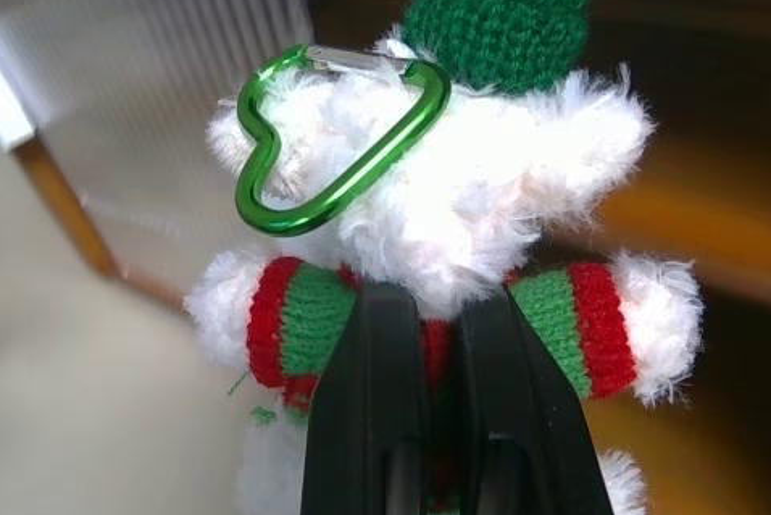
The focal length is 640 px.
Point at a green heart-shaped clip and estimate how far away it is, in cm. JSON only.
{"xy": [291, 221], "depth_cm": 9.8}
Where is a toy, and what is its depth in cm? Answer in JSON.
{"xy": [534, 136], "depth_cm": 10.2}
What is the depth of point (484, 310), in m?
0.092
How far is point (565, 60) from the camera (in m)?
0.101
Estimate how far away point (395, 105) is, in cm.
10.3
